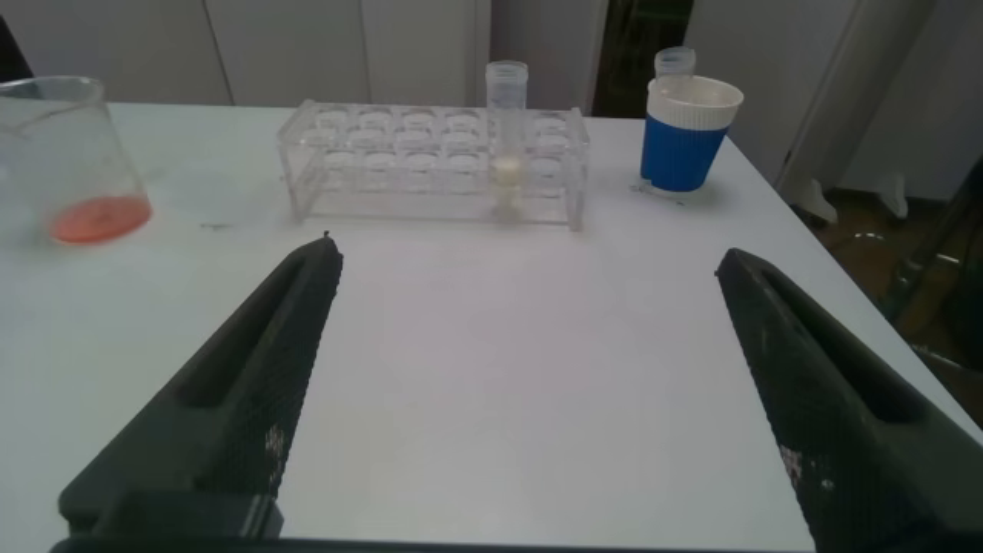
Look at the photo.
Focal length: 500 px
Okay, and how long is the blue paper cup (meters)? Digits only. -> 0.10
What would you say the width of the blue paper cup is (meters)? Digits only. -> 0.06
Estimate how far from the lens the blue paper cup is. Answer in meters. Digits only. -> 0.42
